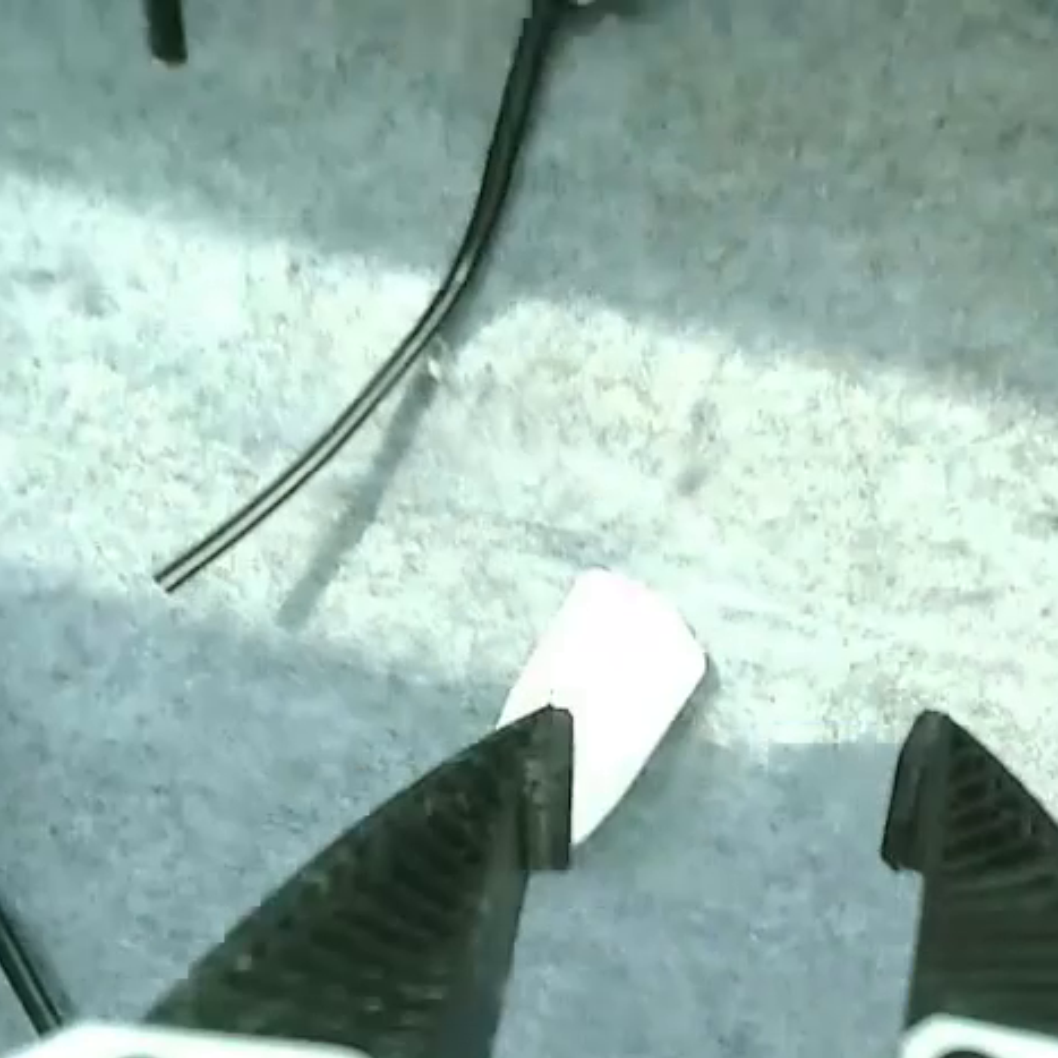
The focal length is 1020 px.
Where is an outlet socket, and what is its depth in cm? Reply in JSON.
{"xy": [606, 676], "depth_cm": 21.5}
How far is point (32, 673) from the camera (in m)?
0.219
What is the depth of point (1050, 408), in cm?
19.8
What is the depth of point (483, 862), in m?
0.100
